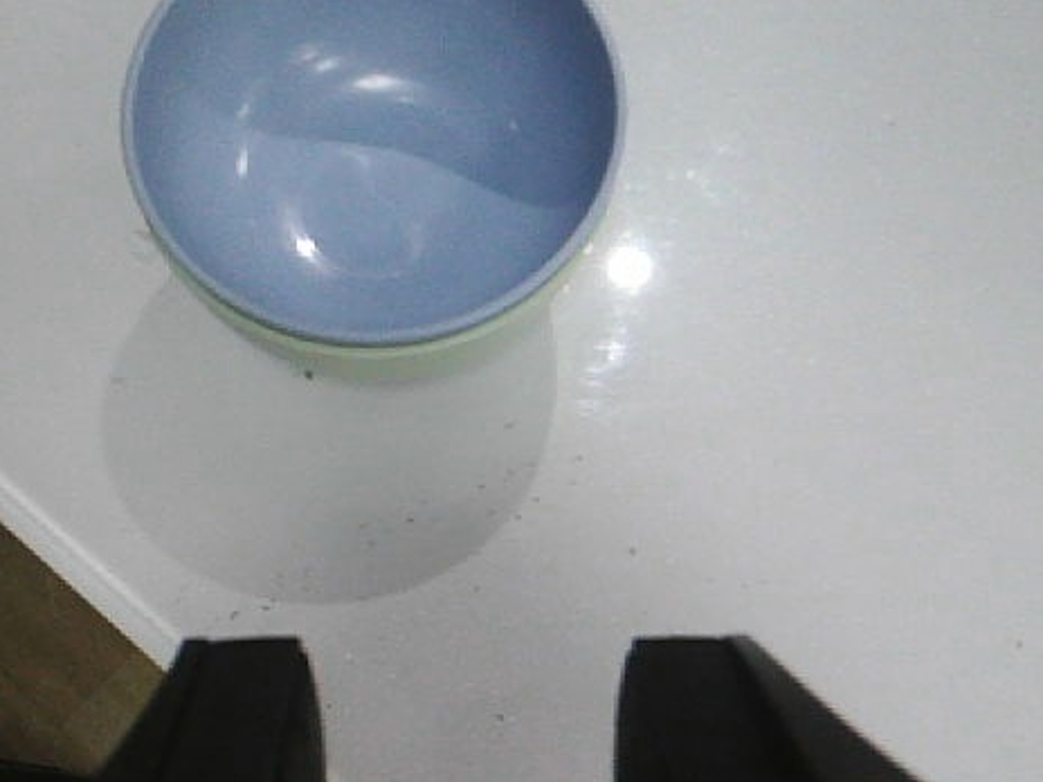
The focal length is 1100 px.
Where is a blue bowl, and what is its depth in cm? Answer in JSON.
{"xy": [372, 95], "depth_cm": 35.2}
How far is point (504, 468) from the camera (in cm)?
33.5
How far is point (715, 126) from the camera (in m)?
0.388
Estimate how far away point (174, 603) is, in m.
0.318
